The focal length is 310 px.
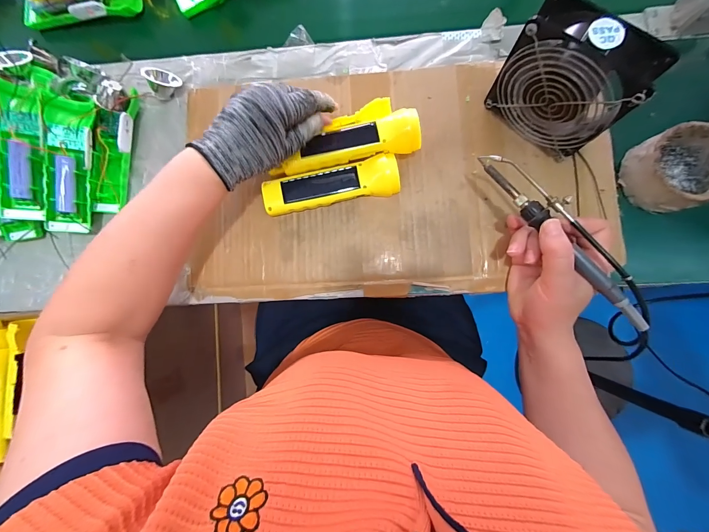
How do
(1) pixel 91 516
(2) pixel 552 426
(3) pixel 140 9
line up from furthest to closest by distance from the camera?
1. (3) pixel 140 9
2. (2) pixel 552 426
3. (1) pixel 91 516

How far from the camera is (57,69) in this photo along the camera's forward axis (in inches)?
16.04

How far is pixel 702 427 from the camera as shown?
0.605 metres

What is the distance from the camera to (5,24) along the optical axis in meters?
0.473

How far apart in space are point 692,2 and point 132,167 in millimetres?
720

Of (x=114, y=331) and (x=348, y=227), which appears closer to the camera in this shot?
(x=114, y=331)

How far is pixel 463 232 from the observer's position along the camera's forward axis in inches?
14.42

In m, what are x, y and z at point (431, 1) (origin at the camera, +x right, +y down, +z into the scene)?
(0.183, -0.627, 0.725)

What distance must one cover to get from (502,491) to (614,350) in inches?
44.08

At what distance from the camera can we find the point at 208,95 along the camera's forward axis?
40.4 centimetres

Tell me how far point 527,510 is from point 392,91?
1.418 feet

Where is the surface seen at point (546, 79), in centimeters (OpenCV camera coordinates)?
(18.4, -17.9, 29.3)

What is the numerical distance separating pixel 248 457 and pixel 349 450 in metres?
0.072

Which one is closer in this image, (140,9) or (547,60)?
(547,60)

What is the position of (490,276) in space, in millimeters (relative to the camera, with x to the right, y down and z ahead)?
(161, 12, 362)

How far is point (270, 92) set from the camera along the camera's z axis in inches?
11.44

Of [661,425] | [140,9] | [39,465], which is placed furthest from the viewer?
[661,425]

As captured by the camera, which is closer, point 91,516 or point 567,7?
point 91,516

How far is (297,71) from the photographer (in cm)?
40.5

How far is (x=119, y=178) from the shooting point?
38.7 cm

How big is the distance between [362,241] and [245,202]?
0.158 meters

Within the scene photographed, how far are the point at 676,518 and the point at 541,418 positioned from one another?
145.9 centimetres

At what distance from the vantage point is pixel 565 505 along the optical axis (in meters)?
0.207
